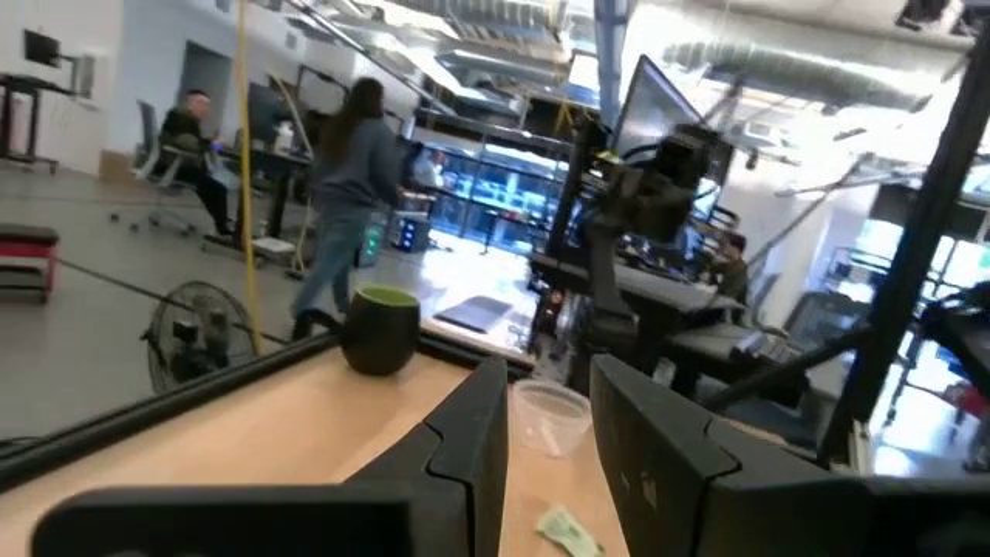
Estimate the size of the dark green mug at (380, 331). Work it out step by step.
Physical size ≈ 12.0 cm
Edges: (371, 375), (389, 289)
Size in the image = √((389 - 371)² + (375 - 289)²) = 88 px
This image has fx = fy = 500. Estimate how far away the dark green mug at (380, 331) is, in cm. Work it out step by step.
Depth = focal length × physical size / size in the image = 500 × 12.0 / 88 = 68.2 cm
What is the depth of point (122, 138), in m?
5.196
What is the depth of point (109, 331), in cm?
238.4
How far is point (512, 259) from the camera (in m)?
5.108
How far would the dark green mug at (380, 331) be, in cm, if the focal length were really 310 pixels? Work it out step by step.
Depth = focal length × physical size / size in the image = 310 × 12.0 / 88 = 42.3 cm
